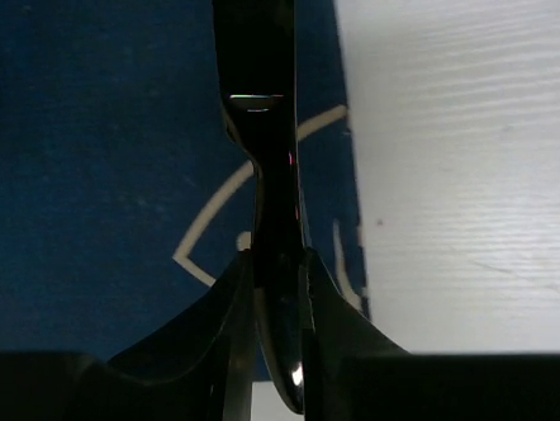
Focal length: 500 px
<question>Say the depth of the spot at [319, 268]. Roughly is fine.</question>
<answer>The depth is 13 cm.</answer>
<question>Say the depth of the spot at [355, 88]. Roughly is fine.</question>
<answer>The depth is 17 cm.</answer>
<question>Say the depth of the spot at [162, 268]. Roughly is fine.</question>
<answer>The depth is 21 cm.</answer>
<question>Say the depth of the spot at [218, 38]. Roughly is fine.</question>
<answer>The depth is 12 cm.</answer>
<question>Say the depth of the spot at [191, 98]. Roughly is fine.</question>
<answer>The depth is 18 cm.</answer>
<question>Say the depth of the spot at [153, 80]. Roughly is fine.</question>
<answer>The depth is 18 cm.</answer>
